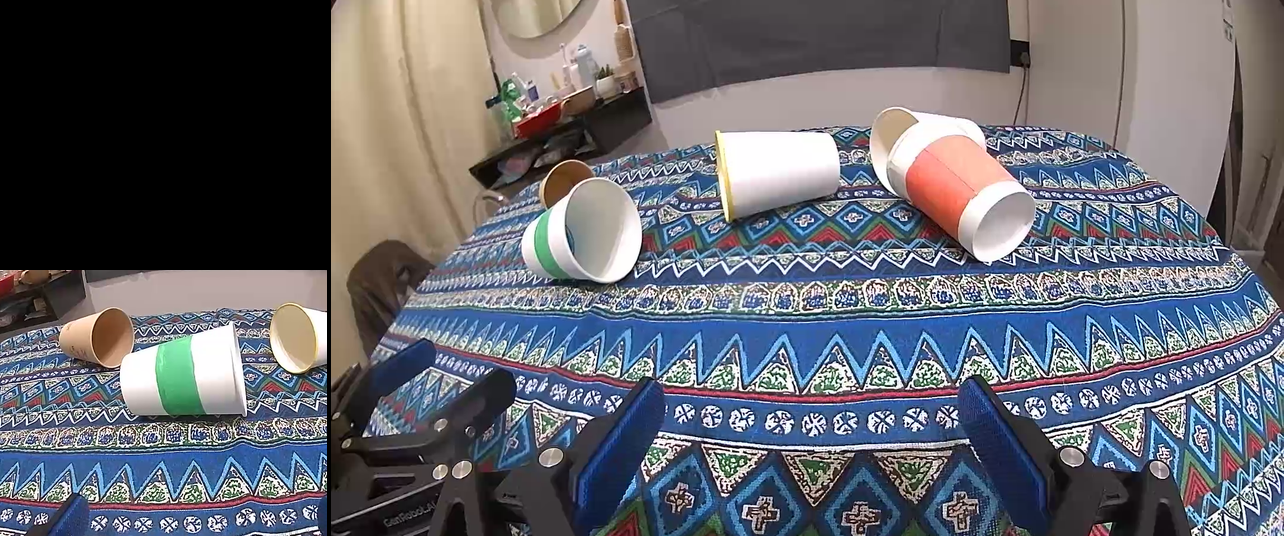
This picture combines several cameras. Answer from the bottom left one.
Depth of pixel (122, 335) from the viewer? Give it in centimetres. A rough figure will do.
approx. 36 centimetres
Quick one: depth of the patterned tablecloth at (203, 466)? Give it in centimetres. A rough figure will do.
approx. 19 centimetres
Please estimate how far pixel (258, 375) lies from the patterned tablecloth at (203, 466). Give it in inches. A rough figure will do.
approx. 5 inches
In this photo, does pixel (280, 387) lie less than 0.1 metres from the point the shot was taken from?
no
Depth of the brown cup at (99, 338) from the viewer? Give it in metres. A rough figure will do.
approx. 0.36 metres
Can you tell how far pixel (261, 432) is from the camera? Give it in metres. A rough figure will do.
approx. 0.21 metres
